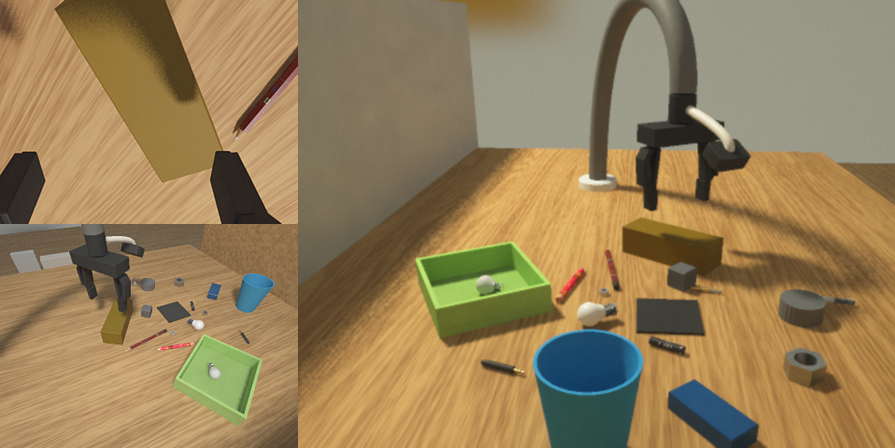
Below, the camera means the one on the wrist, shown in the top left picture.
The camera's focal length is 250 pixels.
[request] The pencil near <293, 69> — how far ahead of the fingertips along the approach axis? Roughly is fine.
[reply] 8 centimeters.
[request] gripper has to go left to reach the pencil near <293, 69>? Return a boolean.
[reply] False
